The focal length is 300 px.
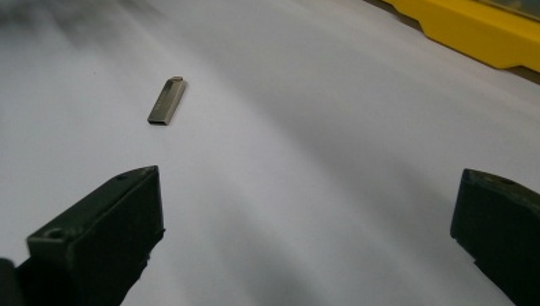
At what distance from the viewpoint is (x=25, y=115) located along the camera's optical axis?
0.207 metres

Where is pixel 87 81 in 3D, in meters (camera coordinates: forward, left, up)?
(0.218, 0.133, 0.052)

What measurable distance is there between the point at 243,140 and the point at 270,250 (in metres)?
0.064

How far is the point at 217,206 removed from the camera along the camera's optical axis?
14.8 centimetres

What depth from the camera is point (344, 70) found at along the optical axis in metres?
0.185

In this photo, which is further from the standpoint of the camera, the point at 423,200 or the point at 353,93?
the point at 353,93

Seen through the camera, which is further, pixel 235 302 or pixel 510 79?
pixel 510 79

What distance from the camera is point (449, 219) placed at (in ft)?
0.419

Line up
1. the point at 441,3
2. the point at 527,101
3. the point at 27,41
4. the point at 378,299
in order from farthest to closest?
the point at 27,41
the point at 441,3
the point at 527,101
the point at 378,299

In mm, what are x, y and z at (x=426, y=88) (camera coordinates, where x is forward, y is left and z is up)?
(167, -90, 37)

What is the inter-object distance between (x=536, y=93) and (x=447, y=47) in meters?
0.057

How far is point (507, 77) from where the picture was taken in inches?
6.40

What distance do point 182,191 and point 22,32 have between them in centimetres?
24.9

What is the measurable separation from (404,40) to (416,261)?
0.140m

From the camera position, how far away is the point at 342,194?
0.141 meters

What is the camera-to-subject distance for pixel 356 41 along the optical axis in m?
0.197

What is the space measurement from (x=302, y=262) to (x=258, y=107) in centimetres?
9.4

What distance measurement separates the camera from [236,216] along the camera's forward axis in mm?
144

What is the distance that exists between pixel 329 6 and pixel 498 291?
20.2 cm

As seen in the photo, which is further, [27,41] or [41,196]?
[27,41]

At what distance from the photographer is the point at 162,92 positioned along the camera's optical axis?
19.3 centimetres

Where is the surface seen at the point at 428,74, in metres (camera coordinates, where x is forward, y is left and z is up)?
(0.172, -0.094, 0.046)

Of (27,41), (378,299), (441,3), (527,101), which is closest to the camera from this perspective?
(378,299)
